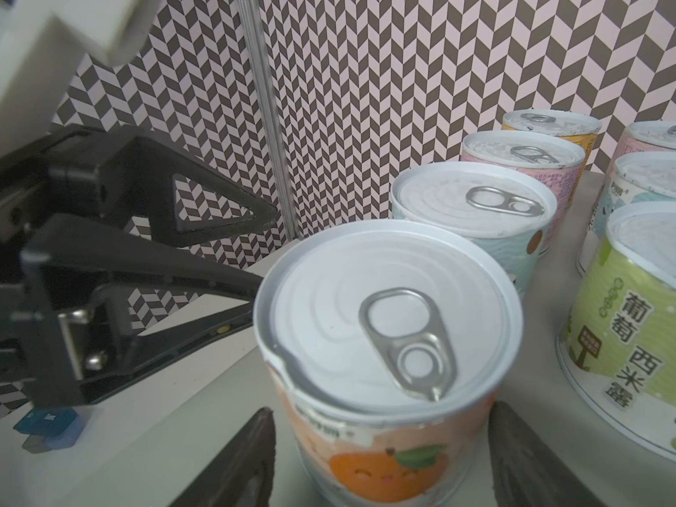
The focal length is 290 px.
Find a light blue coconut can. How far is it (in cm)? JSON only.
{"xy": [483, 201], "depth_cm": 13.5}
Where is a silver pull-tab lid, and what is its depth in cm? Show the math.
Pixel: (428, 342)
Edges: (384, 290), (445, 393)
Apparent span = √((445 − 384)² + (393 − 290)²) = 120 px
Actual span ≈ 3.0 cm
Distance = focal length × actual span ÷ apparent span = 290 × 3.0 ÷ 120 = 7.2 cm
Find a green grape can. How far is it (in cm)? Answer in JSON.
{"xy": [657, 345], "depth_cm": 9.7}
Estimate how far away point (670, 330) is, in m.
0.09
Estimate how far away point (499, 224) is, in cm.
11.8
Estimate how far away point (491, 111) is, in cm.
44.2
